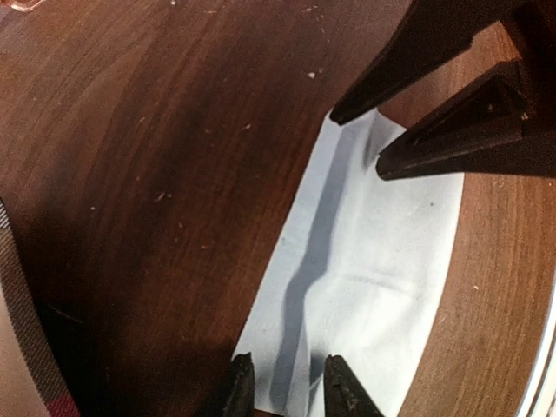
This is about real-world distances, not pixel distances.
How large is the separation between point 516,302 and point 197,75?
0.199 m

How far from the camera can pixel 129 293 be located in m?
0.098

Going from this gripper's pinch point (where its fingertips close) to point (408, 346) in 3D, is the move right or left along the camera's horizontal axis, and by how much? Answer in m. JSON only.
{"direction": "right", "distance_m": 0.051}

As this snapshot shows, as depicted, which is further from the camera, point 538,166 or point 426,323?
point 426,323

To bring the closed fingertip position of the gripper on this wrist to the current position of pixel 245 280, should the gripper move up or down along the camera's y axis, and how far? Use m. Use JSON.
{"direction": "up", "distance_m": 0.030}

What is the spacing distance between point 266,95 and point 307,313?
0.299 ft

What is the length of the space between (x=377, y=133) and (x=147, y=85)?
10.7 cm

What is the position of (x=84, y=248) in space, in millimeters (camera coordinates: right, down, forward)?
(-80, 12, 98)

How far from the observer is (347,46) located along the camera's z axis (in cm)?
13.1

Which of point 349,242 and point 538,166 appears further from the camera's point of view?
point 349,242

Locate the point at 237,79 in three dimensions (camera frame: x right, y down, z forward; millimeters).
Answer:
(-21, -61, 119)

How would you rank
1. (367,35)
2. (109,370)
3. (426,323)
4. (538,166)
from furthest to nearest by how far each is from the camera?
(367,35)
(426,323)
(109,370)
(538,166)

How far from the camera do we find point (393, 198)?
0.119 metres

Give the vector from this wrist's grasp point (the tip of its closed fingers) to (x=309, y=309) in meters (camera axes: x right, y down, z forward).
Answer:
(0.008, -0.018, 0.013)

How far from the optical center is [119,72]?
0.368ft

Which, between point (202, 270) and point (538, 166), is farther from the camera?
point (202, 270)

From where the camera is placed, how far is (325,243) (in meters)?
0.111

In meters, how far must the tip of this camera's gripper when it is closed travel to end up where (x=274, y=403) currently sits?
0.020

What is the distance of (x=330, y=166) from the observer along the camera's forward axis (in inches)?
4.62

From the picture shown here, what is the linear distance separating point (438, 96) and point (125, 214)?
162 millimetres

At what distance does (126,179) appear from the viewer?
10.5cm

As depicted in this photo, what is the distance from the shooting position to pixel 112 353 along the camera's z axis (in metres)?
0.092

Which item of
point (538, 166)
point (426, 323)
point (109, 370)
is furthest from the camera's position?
point (426, 323)

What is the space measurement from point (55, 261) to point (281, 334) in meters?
0.098

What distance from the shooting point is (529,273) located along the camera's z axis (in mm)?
126

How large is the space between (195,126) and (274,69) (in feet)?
0.149

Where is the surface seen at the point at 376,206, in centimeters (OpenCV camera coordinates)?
(3.8, -0.5, 11.7)
